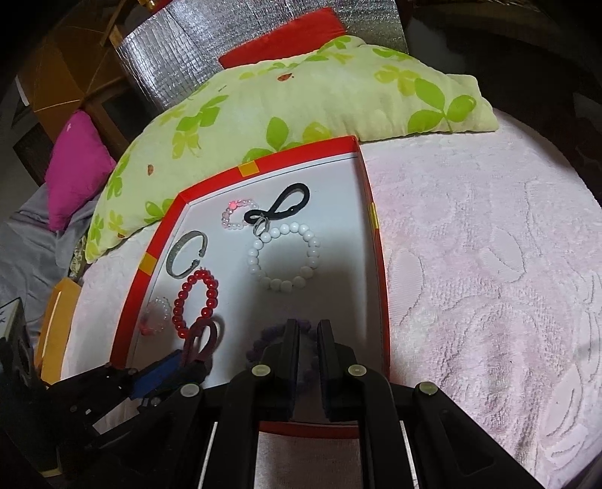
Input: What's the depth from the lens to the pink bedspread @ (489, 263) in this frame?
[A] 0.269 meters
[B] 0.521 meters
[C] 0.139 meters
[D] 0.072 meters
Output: C
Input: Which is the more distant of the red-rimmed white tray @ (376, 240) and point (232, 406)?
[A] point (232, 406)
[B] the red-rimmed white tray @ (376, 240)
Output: B
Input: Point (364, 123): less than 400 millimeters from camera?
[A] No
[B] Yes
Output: B
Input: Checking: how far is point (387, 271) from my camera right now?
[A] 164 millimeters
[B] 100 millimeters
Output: A
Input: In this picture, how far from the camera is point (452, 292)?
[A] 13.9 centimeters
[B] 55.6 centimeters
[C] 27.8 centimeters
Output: A
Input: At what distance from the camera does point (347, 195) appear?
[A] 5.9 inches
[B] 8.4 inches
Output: B
